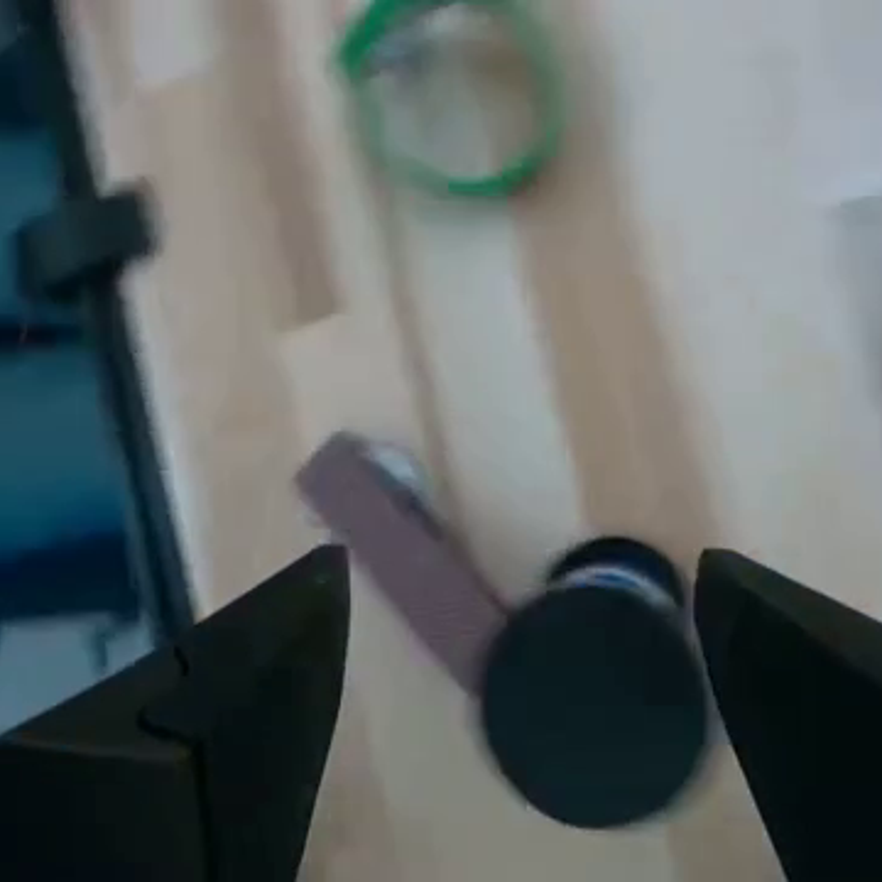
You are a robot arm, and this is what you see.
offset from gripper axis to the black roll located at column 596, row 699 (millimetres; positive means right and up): +16, -39
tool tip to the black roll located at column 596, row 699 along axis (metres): 0.024
